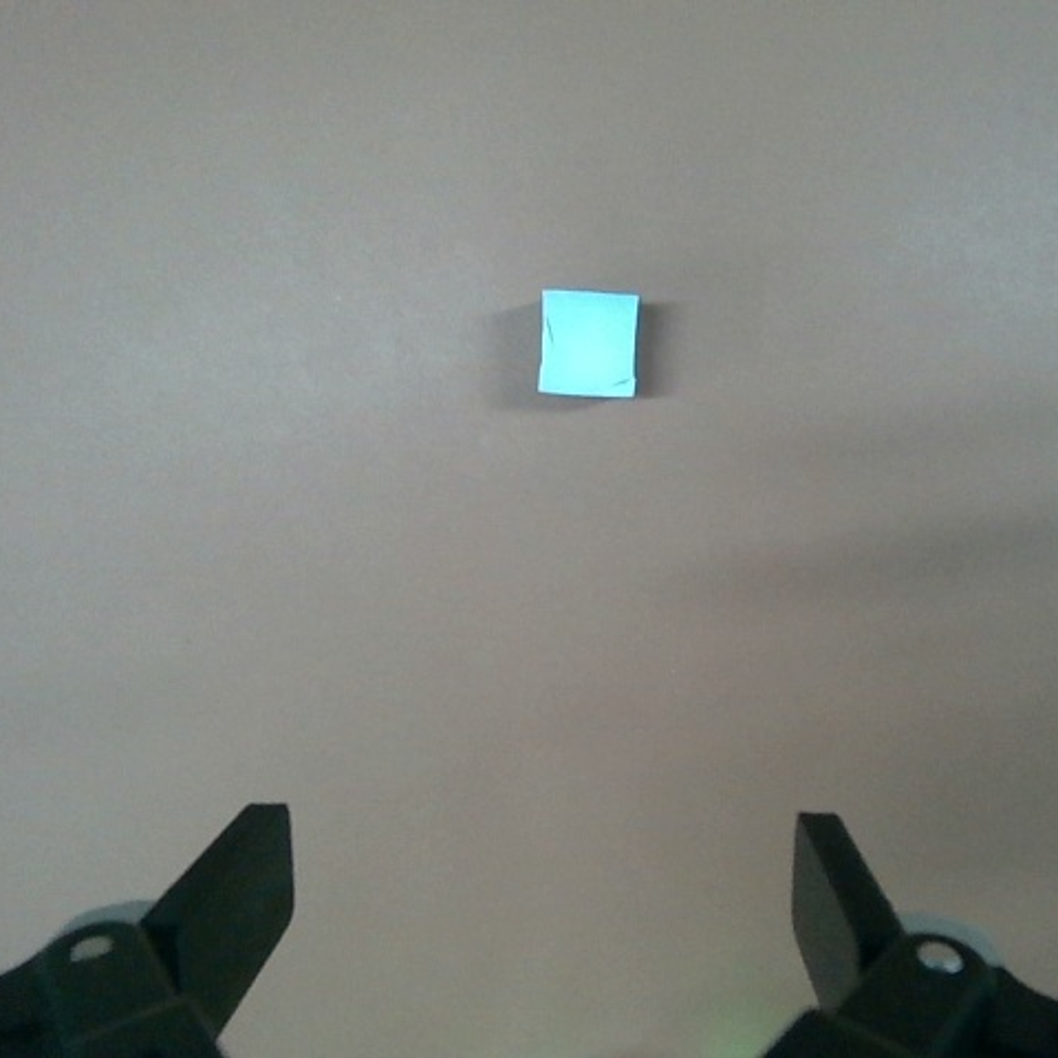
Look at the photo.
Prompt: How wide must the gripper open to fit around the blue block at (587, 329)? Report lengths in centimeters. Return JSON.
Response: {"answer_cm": 5.7}

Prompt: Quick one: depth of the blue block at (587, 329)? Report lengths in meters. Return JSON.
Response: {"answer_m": 0.541}

